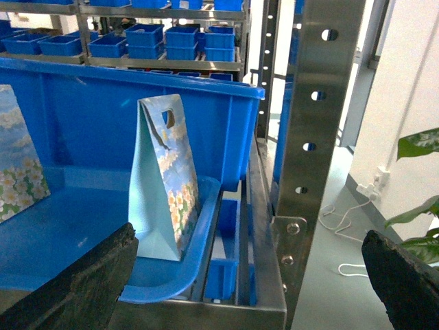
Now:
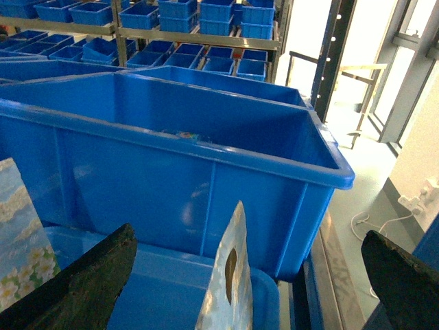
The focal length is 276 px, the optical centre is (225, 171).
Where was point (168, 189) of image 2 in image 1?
[131, 116]
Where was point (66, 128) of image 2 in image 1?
[50, 73]
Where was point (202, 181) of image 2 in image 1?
hidden
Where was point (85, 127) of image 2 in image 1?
[65, 71]
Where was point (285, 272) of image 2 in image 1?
[229, 183]
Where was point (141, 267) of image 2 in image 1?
[113, 187]
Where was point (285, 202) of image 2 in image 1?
[218, 116]
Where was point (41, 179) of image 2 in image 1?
[28, 122]
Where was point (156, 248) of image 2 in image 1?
[125, 172]
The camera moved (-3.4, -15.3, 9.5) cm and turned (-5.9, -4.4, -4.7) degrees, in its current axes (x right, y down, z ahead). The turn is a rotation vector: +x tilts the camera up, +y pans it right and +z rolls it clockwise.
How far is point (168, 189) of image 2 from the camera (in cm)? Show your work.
In image 1: (131, 116)
Lens distortion: small
Without the rotation = (131, 116) rotated by (5.9, 4.4, 4.7) degrees = (158, 81)
Disparity in y = 81 - 189 = -108 px
Pixels from centre = 81 - 171 = -90 px
Depth = (focal length * move down - pixels from centre * move ahead) / disparity = (276 * (-15.3) - (-90) * 9.5) / (-108) = (-4222.8 - (-855)) / (-108) = -3367.8 / (-108) = 31.2 cm
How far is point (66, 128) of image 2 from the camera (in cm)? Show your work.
In image 1: (50, 73)
Lens distortion: small
Without the rotation = (50, 73) rotated by (5.9, 4.4, 4.7) degrees = (81, 31)
Disparity in y = 31 - 128 = -97 px
Pixels from centre = 31 - 171 = -140 px
Depth = (focal length * move down - pixels from centre * move ahead) / disparity = (276 * (-15.3) - (-140) * 9.5) / (-97) = (-4222.8 - (-1330)) / (-97) = -2892.8 / (-97) = 29.8 cm
